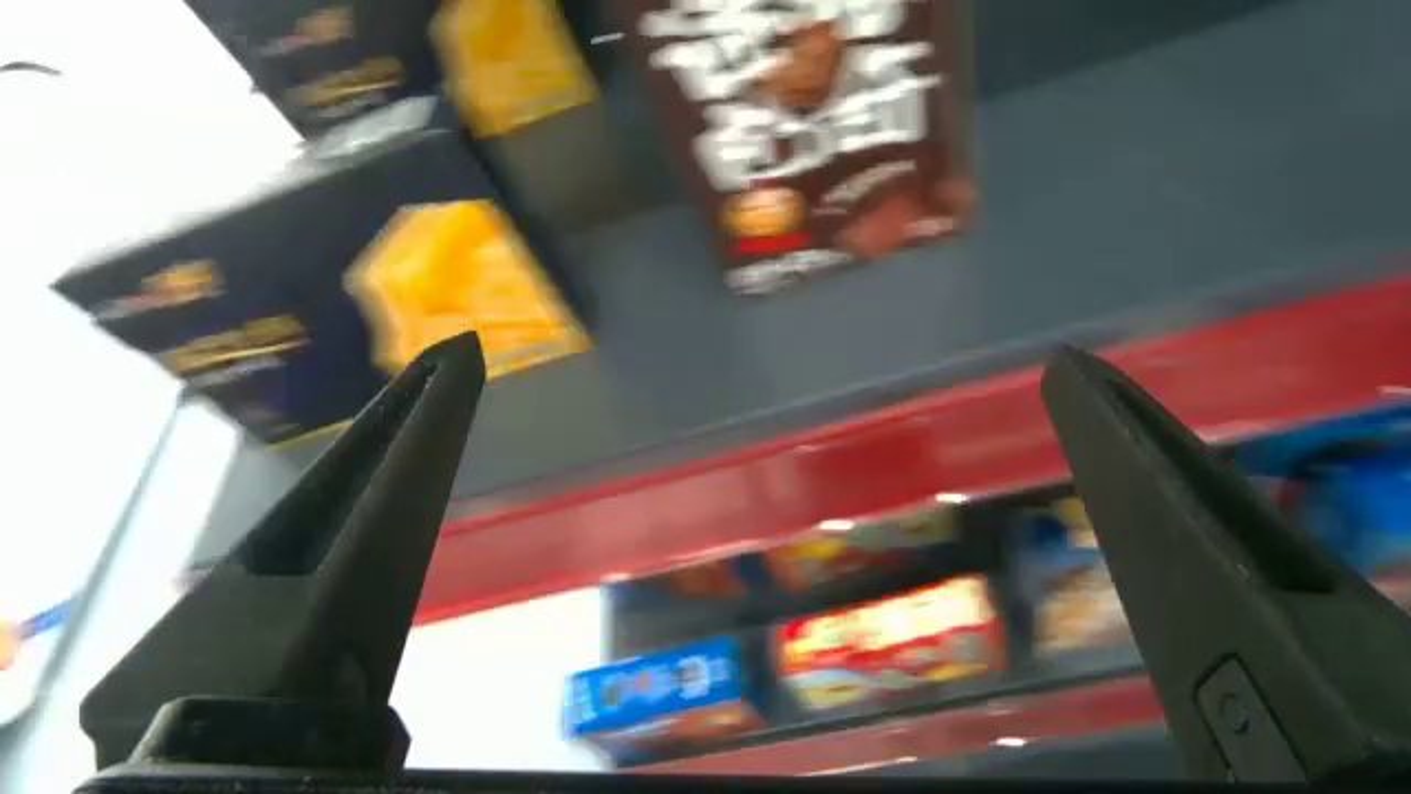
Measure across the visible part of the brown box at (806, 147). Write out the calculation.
Actual size ≈ 9.7 cm
Edge pixels: (671, 147), (964, 147)
Apparent size = 964 − 671 = 293 px
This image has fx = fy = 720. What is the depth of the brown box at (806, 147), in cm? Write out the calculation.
Depth = focal length × actual size / apparent size = 720 × 9.7 / 293 = 23.8 cm
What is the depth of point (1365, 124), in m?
0.24
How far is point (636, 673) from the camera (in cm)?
56.2
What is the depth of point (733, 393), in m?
0.26
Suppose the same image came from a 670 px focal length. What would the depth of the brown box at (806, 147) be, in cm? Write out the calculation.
Depth = focal length × actual size / apparent size = 670 × 9.7 / 293 = 22.2 cm
